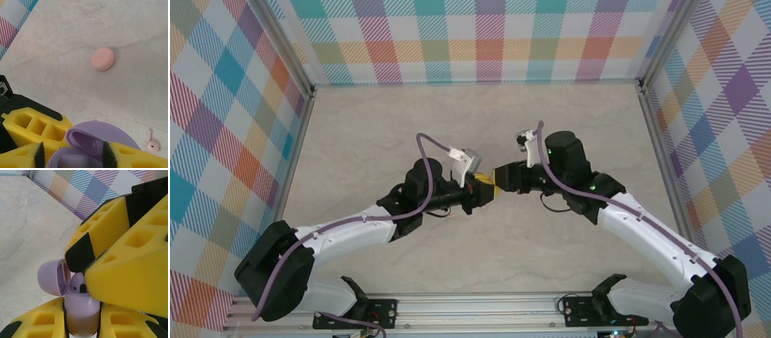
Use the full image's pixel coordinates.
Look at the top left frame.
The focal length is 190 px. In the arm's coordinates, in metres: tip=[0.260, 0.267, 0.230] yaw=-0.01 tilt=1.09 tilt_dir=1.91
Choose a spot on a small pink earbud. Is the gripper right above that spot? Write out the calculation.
Small pink earbud: pixel (152, 145)
Spot straight below the gripper: (81, 154)
Offset right in the picture ≈ -0.002 m
Offset up in the picture ≈ 0.038 m
Picture right, in the arm's axes = (cos(yaw), sin(yaw)) = (cos(-0.01), sin(-0.01)) = (1.000, -0.010)
Picture up, in the arm's axes = (-sin(yaw), cos(yaw)) = (0.010, 1.000)
Move = offset right × picture right + offset up × picture up = -0.002 × (1.000, -0.010) + 0.038 × (0.010, 1.000) = (-0.002, 0.038) m
Goal = tip + move = (0.260, 0.267) + (-0.002, 0.038) = (0.258, 0.305) m
Length of the move = √((-0.002)² + 0.038²) = 0.038 m
Lined up (within 0.02 m)? 0.038 ≥ 0.02, so no
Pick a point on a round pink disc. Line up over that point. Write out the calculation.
Round pink disc: pixel (103, 59)
Spot straight below the gripper: (81, 154)
Offset right in the picture ≈ -0.056 m (as if seen from straight overhead; perspective puts the point's pixel right of the landing spot)
Offset up in the picture ≈ 0.208 m
Picture right, in the arm's axes = (cos(yaw), sin(yaw)) = (cos(-0.01), sin(-0.01)) = (1.000, -0.010)
Picture up, in the arm's axes = (-sin(yaw), cos(yaw)) = (0.010, 1.000)
Move = offset right × picture right + offset up × picture up = -0.056 × (1.000, -0.010) + 0.208 × (0.010, 1.000) = (-0.054, 0.209) m
Goal = tip + move = (0.260, 0.267) + (-0.054, 0.209) = (0.206, 0.476) m
Length of the move = √((-0.054)² + 0.209²) = 0.216 m
Lined up before the move (within 0.02 m)? 0.216 ≥ 0.02, so no
